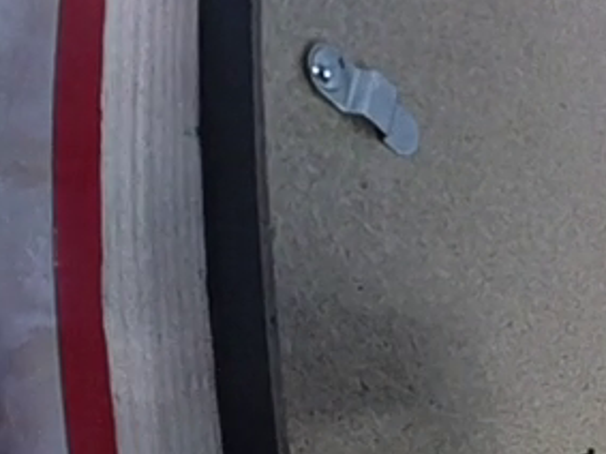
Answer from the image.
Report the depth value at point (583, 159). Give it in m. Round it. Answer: 0.17 m.
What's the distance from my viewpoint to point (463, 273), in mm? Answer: 136 mm.
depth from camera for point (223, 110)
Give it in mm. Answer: 116 mm.
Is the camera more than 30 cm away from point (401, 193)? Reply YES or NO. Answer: NO.
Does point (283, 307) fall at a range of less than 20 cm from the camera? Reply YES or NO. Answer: YES.
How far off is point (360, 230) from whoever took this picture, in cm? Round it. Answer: 12 cm.
